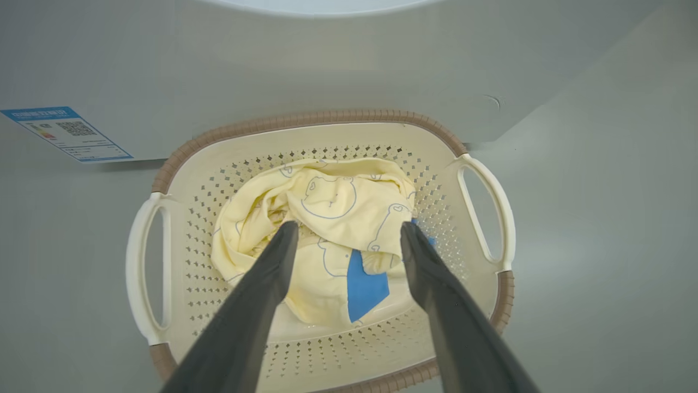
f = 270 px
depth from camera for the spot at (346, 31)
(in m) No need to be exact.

0.19 meters

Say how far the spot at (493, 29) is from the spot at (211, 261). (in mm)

325 millimeters

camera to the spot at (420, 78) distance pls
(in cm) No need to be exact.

25 centimeters

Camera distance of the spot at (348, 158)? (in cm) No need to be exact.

30 centimeters

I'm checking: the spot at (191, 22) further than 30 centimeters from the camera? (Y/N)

N

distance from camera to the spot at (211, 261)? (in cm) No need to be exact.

27 centimeters

